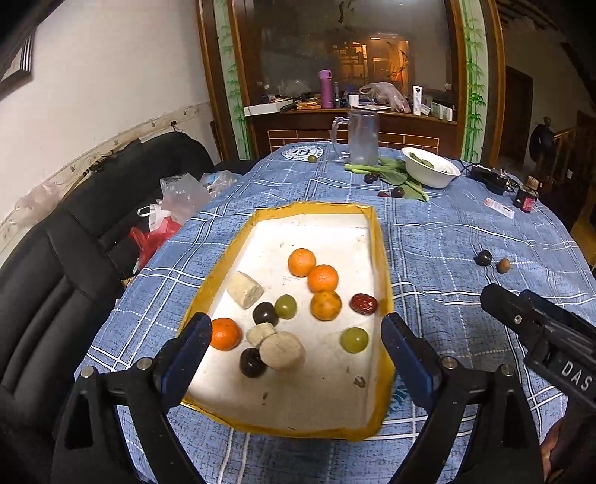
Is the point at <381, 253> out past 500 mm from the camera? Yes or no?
no
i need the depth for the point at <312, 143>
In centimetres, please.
about 71.9 cm
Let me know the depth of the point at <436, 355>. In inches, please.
about 2.7 in
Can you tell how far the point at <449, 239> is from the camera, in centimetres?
about 30.1 cm
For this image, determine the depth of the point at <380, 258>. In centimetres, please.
about 24.3 cm
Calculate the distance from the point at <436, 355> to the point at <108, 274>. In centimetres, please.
about 98.2 cm
